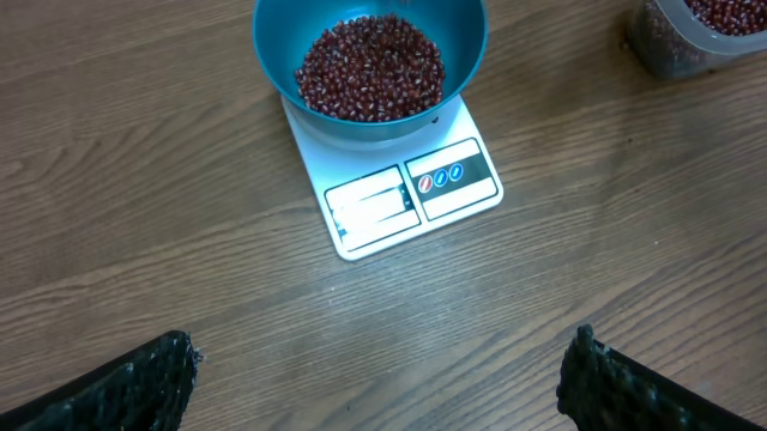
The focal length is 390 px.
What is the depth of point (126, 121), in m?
0.363
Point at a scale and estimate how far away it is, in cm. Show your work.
Position in the image: (400, 186)
Endpoints: (312, 182), (473, 122)
Size in the image = √((473 - 312)² + (182 - 122)²) = 172 px
Physical size ≈ 15.1 cm
Distance = focal length × physical size / size in the image = 390 × 15.1 / 172 = 34.2 cm
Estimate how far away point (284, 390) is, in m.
0.304
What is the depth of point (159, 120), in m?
0.364
